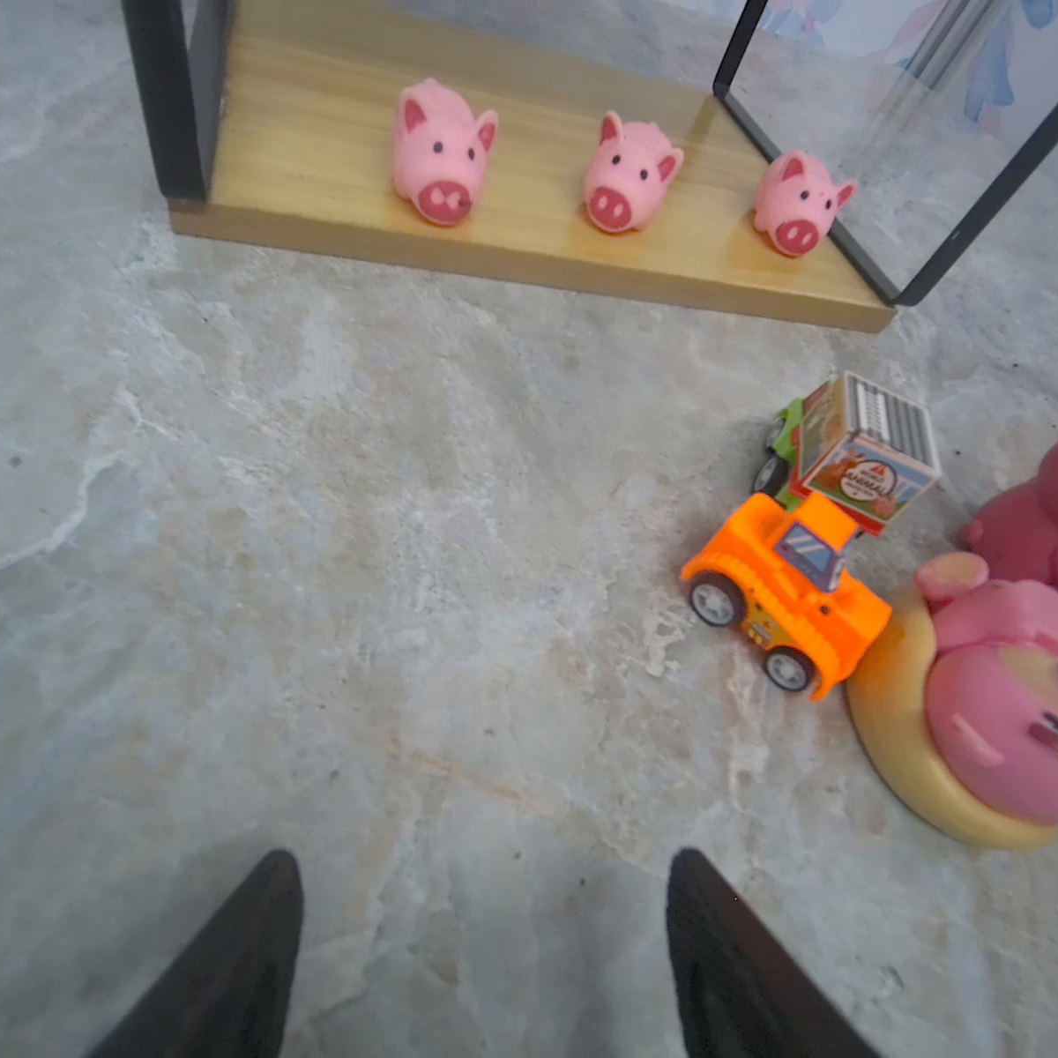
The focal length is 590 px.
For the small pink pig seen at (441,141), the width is 1.2in.
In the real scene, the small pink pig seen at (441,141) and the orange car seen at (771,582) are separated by 6.2in, point to point.
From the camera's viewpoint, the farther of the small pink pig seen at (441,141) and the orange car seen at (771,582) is the small pink pig.
